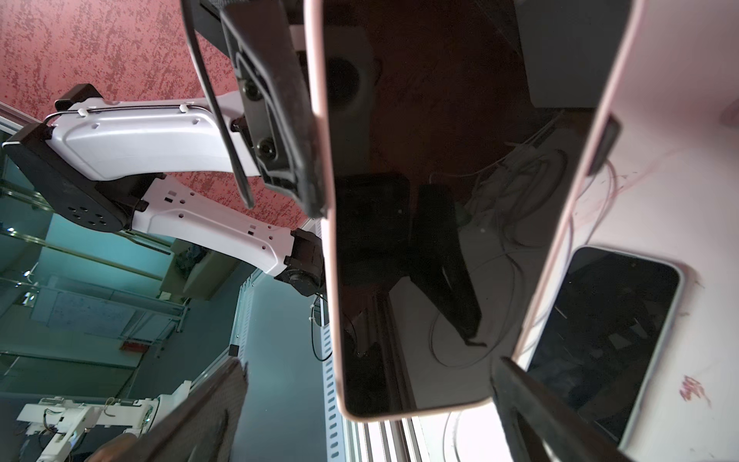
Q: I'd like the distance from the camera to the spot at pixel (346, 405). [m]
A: It's about 0.107 m away.
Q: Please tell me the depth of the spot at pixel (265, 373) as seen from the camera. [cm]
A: Estimated at 60.8 cm.
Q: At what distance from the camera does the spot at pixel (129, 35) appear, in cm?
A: Depth: 47.3 cm.
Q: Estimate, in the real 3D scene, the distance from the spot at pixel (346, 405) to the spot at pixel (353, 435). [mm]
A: Looks like 332 mm.
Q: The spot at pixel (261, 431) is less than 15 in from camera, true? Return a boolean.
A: False
